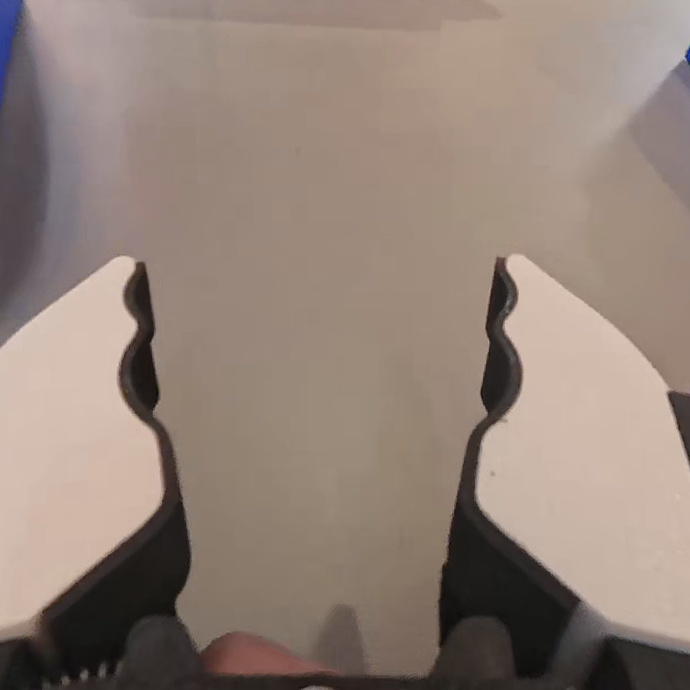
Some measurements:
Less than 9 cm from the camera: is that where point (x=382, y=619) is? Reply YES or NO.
NO
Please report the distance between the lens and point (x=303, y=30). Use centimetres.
40.2 cm
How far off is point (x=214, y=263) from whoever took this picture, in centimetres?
26.0 cm
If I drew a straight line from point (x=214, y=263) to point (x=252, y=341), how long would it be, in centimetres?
4.4 cm
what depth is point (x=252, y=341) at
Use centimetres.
24.0 cm
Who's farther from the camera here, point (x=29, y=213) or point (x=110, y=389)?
point (x=29, y=213)
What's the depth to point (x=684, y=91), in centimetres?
45.6 cm
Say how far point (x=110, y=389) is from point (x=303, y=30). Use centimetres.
38.4 cm
